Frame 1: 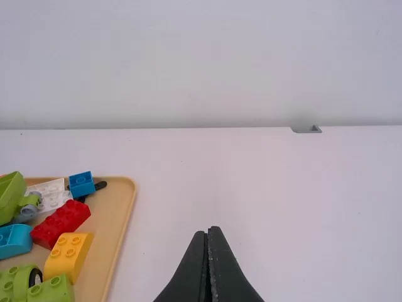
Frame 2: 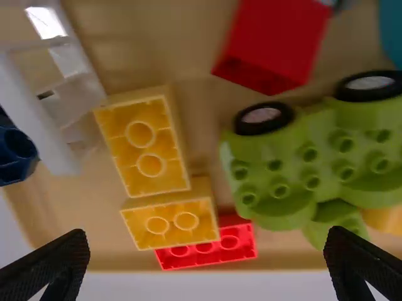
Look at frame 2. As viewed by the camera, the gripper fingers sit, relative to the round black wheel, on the left.
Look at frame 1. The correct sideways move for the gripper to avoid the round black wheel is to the right.
